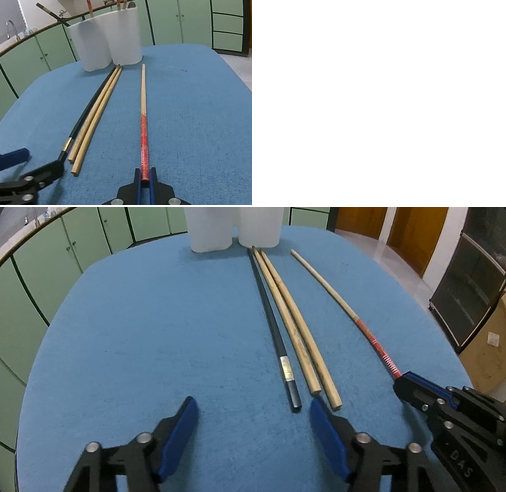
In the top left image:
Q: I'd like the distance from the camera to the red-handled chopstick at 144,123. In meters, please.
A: About 0.161 meters
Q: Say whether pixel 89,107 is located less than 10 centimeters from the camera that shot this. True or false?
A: False
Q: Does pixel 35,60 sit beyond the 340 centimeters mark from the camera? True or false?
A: False
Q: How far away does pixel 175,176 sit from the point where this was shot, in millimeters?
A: About 107 millimeters
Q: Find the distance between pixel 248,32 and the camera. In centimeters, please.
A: About 120.7 centimeters
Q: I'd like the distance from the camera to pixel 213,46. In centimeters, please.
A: About 154.2 centimeters
